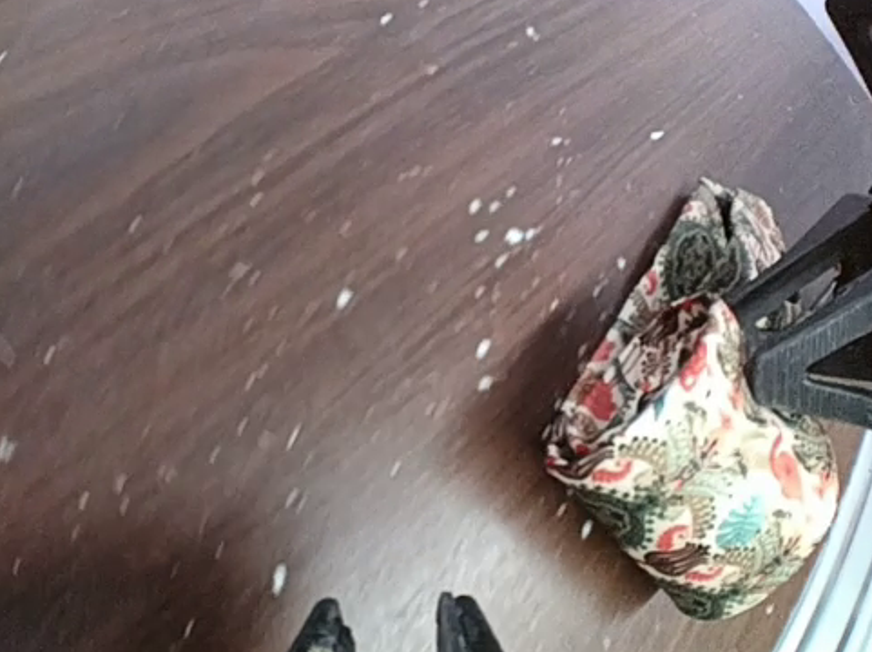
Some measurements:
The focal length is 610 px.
Report fingertip-to-patterned fabric at <713, 486> range. (in centimeters) 9.2 cm
